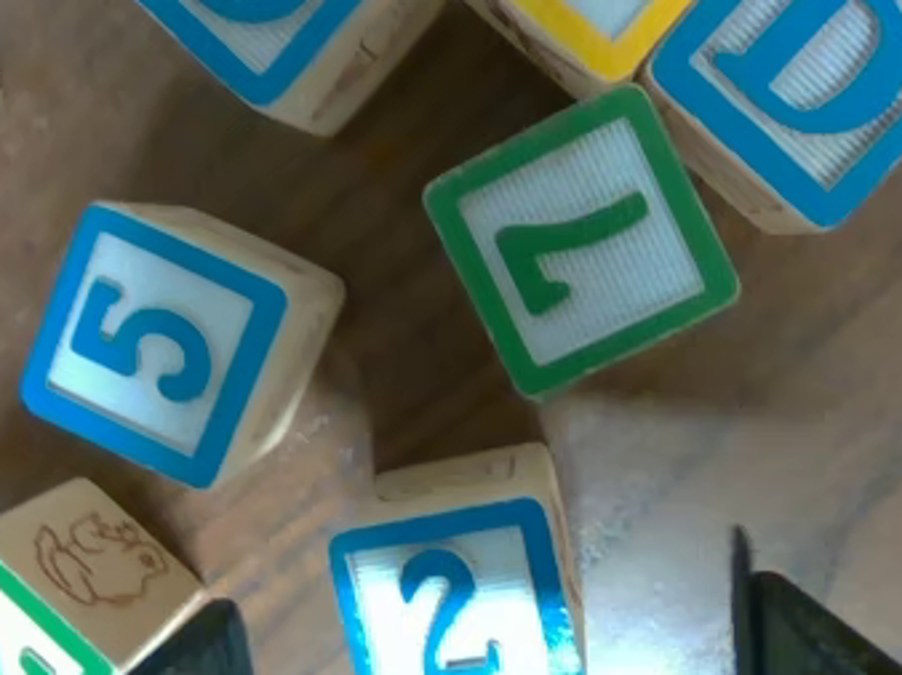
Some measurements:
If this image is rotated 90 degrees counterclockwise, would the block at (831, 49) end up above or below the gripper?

above

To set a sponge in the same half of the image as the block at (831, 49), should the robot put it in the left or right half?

right

